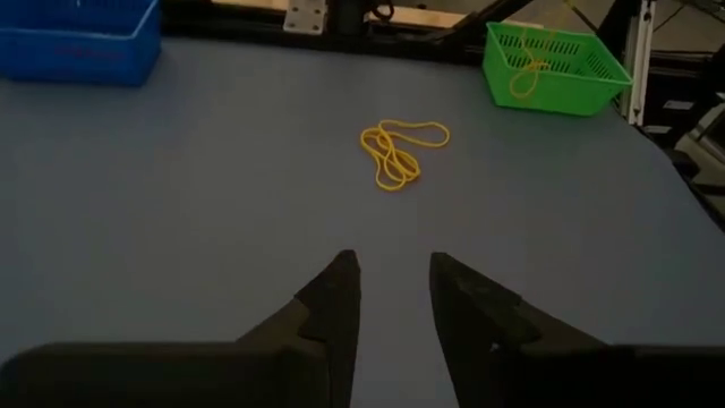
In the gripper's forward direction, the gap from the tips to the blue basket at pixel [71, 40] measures 26.2 cm.
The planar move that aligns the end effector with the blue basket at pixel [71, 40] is 27.6 cm left and 8.6 cm up.
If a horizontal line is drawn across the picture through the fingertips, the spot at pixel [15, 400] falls below it.
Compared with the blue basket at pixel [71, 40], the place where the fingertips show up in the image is lower.
